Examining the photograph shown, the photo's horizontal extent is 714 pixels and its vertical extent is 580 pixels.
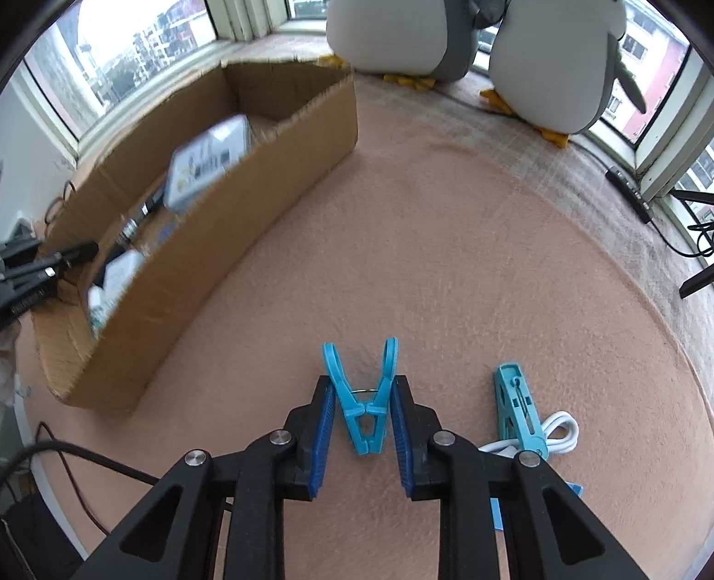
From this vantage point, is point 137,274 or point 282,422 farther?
point 282,422

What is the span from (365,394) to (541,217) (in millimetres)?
171

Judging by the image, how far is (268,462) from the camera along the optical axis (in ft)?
0.21

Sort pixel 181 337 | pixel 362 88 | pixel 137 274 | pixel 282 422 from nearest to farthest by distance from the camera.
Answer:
pixel 137 274, pixel 282 422, pixel 181 337, pixel 362 88

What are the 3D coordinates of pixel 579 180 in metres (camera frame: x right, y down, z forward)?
(0.204, -0.107, 0.187)

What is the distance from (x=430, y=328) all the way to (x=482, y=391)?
0.143 ft

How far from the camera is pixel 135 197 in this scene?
7.79 inches

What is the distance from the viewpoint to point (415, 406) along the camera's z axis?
3.65 inches

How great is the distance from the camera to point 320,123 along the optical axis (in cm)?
14.1

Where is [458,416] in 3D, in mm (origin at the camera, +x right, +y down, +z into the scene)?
(51, 63, 125)

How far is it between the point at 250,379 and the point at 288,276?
0.06 metres

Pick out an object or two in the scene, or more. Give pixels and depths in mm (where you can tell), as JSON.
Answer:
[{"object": "teal clothespin", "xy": [519, 410], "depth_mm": 105}, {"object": "blue clothespin", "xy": [362, 405], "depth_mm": 113}, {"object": "coiled white cable", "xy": [559, 433]}]

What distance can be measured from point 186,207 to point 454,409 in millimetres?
202

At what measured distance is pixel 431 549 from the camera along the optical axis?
0.316ft

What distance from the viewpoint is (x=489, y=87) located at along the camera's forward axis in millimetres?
248

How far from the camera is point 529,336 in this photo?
0.452ft

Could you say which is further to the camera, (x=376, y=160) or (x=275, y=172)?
(x=376, y=160)

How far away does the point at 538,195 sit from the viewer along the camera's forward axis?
176mm
